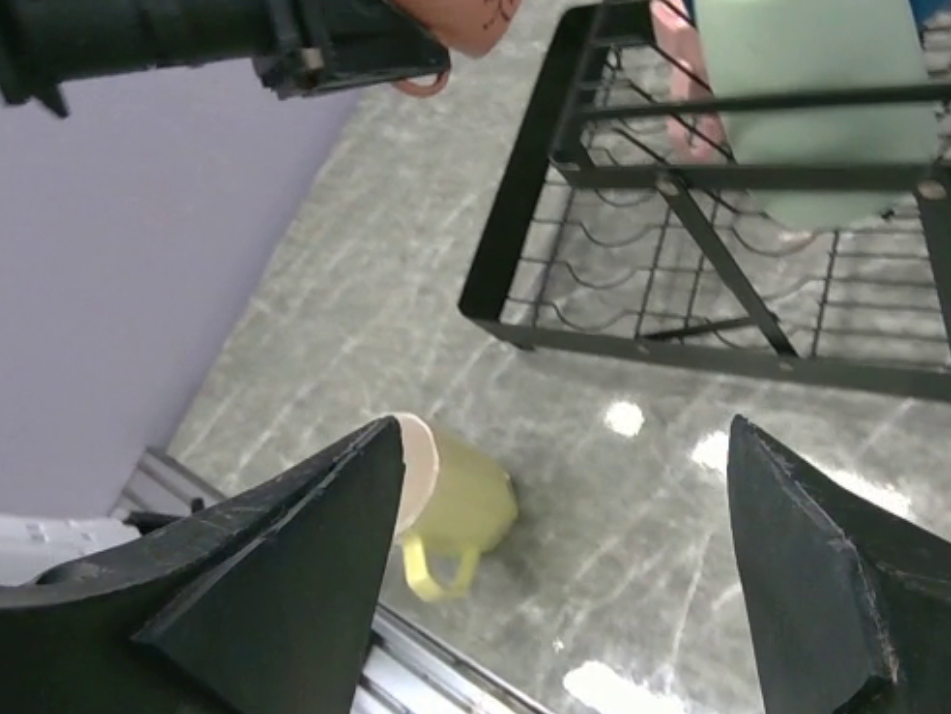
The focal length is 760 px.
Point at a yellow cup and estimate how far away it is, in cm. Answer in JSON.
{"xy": [459, 500], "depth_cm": 47.9}
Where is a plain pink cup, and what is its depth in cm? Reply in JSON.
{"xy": [677, 39], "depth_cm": 48.0}
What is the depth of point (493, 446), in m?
0.586
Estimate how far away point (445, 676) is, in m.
0.526
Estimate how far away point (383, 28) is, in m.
0.423
